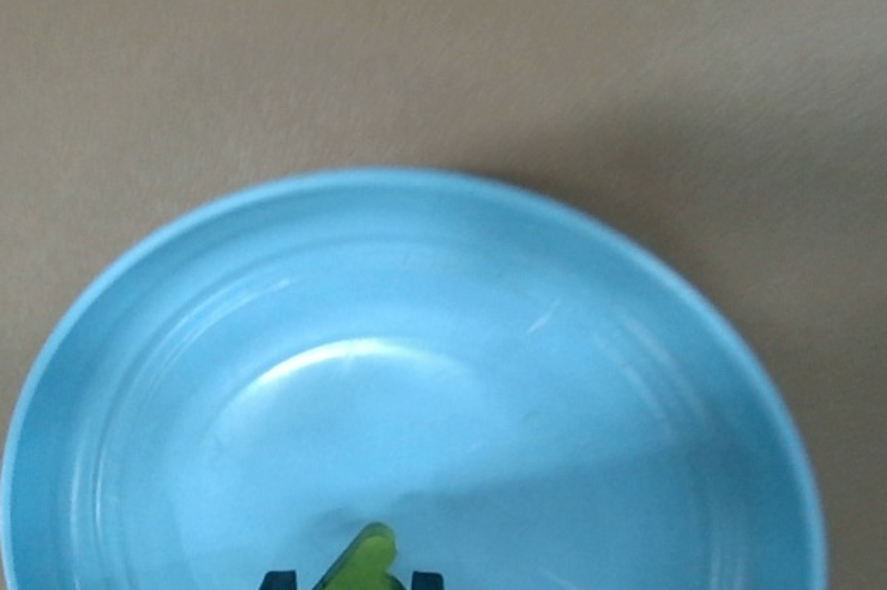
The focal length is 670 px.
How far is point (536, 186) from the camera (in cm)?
15.7
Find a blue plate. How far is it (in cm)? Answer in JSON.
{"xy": [440, 355], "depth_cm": 16.6}
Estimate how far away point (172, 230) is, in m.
0.143
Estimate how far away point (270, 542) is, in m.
0.185
